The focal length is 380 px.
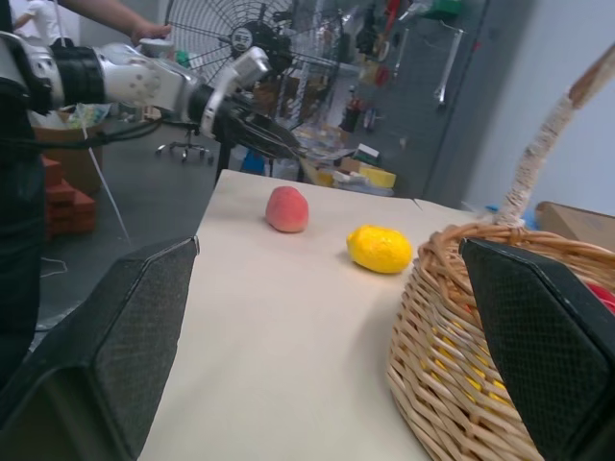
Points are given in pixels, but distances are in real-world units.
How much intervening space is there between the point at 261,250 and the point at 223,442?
0.250m

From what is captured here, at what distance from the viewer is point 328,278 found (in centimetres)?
40.5

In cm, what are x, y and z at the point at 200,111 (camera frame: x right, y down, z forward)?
(-11.7, -13.5, 43.5)

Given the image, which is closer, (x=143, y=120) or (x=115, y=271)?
(x=115, y=271)

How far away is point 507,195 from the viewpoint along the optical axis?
0.995 ft

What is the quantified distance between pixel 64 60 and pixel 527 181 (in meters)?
0.430

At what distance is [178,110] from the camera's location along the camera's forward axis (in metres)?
0.431

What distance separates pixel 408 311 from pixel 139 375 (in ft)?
0.696

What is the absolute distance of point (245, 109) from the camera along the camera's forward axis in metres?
0.447

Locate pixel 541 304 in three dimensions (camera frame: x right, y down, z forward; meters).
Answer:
(0.044, 0.014, 0.069)

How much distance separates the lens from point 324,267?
0.428 m

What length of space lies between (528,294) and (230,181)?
60.7cm

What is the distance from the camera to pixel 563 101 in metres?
0.260

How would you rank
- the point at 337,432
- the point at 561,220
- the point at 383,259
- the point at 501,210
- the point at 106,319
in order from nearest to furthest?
the point at 106,319
the point at 337,432
the point at 501,210
the point at 383,259
the point at 561,220

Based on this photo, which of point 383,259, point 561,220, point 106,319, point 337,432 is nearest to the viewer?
point 106,319

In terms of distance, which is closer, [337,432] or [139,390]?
[139,390]

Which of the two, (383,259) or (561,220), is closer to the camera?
(383,259)

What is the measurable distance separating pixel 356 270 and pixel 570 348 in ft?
1.237

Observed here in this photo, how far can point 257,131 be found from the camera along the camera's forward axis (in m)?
0.448

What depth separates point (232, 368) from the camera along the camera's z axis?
0.251 m

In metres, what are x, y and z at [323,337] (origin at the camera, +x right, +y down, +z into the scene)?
(0.017, 0.087, 0.303)

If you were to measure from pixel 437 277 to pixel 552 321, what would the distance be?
169 millimetres

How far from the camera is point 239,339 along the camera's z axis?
0.922ft
